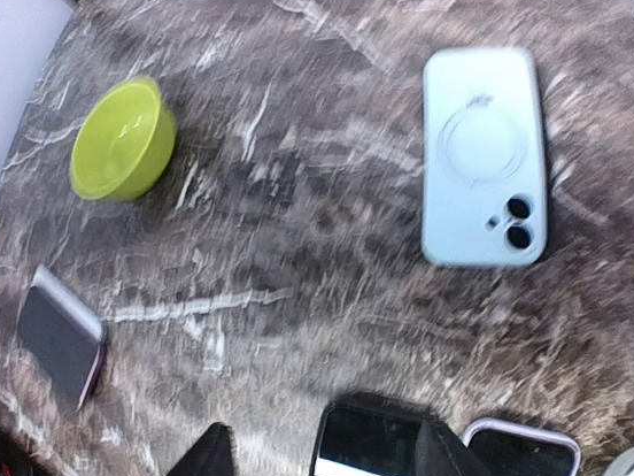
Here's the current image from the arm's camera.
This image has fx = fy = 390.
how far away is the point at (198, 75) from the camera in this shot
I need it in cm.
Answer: 36 cm
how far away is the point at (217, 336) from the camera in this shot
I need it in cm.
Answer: 28 cm
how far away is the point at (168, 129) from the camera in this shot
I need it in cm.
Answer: 31 cm
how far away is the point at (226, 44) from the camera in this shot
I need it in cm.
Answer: 36 cm
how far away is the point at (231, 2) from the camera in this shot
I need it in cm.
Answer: 38 cm
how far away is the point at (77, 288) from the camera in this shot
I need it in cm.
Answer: 35 cm
